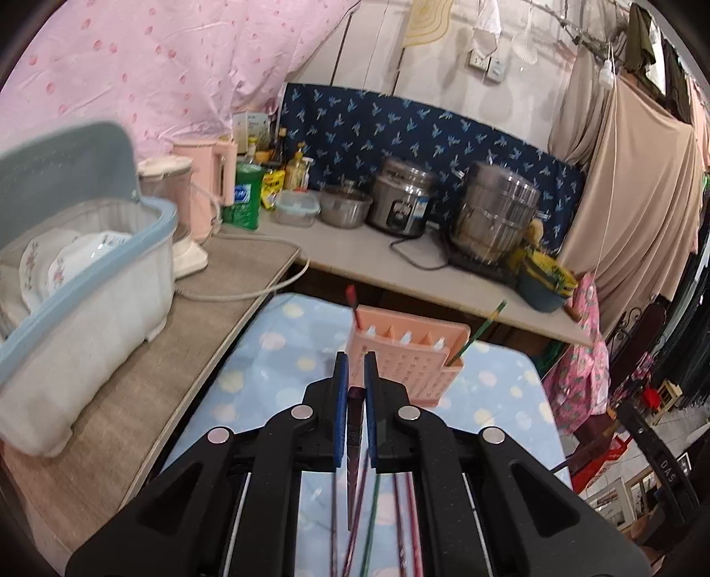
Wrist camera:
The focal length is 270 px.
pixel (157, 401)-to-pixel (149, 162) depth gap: 10.8 cm
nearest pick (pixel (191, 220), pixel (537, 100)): pixel (191, 220)
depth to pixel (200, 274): 49.0 cm
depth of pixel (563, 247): 97.6 cm
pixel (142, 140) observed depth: 40.3 cm
